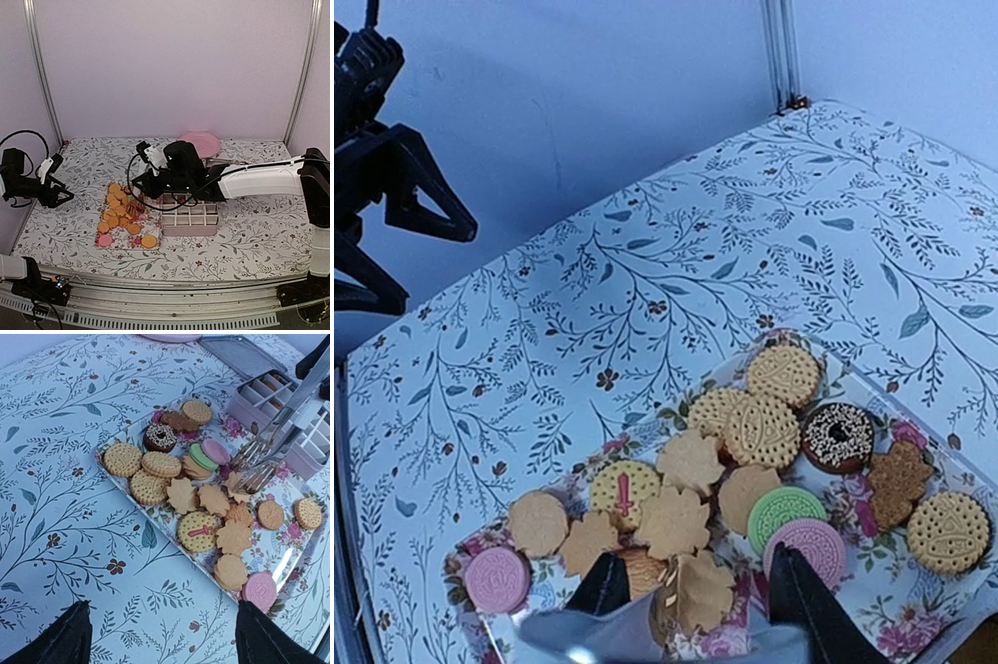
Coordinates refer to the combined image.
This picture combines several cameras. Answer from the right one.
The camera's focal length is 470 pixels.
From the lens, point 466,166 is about 0.48 metres away.
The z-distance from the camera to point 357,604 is 0.28 metres.
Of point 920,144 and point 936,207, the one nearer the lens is point 936,207.
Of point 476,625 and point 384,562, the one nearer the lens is point 476,625.
